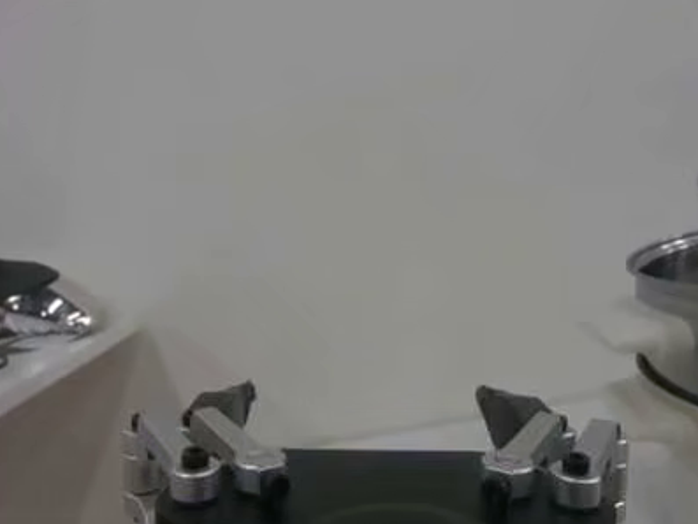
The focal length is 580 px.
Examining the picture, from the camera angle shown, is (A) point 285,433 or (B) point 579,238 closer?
(B) point 579,238

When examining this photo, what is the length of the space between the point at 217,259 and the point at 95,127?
22.1cm

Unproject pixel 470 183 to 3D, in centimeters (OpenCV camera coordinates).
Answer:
(14.5, -9.4, 69.3)

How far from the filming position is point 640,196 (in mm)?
683

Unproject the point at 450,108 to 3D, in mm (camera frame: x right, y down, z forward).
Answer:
(121, -182, 683)

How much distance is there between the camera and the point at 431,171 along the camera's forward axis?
27.32 inches

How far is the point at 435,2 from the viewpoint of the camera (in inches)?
26.31

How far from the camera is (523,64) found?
0.67 m

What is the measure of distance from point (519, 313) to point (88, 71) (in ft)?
1.99

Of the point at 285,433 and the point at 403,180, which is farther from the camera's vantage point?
the point at 285,433

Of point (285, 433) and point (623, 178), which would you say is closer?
point (623, 178)

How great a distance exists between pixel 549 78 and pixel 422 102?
0.491ft

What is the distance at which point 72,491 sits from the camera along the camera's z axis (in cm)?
78.6

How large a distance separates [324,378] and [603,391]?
34.6 cm

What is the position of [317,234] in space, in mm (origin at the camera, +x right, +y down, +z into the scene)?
(-39, -34, 712)

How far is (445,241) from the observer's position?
705 mm

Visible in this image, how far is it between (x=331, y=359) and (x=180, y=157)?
1.028 feet

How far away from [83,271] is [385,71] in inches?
17.89

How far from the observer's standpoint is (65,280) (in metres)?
0.72

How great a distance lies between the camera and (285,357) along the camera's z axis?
73.7 centimetres

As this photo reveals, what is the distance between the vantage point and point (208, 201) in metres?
0.71
